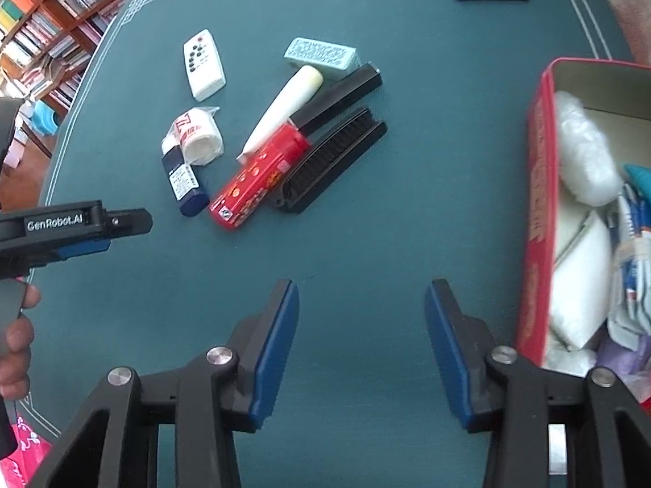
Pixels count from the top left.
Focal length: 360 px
Length of the black folding comb at column 353, row 136 (longest side)?
=> ~0.096 m
Hey, how wide's the black folding comb at column 353, row 136?
=> ~0.029 m
If I'm looking through this camera, how far away is the white remote control?
=> ~0.345 m
how far the teal cloth at column 362, row 458 from the black folding comb at column 353, row 136
=> ~0.230 m
Tell me which of the black folding comb at column 353, row 136 and the teal cloth at column 362, row 458 is more distant from the lens.
=> The black folding comb
